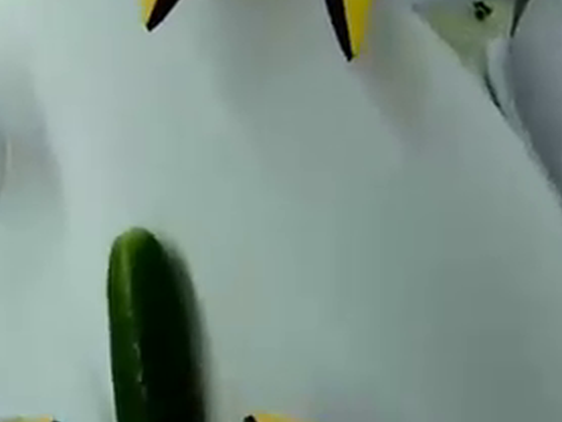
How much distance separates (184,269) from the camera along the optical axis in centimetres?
19.8

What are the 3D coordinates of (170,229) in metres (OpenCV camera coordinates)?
(-0.054, 0.009, 0.205)

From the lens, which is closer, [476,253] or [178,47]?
[476,253]

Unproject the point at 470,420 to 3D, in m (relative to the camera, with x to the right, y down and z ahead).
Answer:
(0.099, 0.097, 0.176)

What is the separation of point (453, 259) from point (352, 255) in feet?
0.178

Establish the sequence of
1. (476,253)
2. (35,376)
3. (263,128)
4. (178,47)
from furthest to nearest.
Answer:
(178,47)
(263,128)
(476,253)
(35,376)

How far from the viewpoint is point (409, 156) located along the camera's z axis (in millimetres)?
223

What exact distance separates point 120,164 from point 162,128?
3.1 centimetres

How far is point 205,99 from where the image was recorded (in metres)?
0.232

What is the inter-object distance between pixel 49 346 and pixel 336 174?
0.168 meters

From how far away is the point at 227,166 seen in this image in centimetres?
21.8

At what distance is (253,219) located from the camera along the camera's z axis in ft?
0.682

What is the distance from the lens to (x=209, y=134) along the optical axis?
0.225 metres

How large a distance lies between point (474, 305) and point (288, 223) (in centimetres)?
10.5

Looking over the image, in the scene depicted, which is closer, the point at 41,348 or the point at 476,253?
the point at 41,348

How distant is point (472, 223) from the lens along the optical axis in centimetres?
21.1

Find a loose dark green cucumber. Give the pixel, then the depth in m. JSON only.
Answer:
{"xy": [154, 408], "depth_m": 0.150}

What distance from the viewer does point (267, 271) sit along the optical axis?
0.653ft

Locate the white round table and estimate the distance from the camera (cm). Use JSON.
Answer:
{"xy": [340, 245], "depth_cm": 20.5}
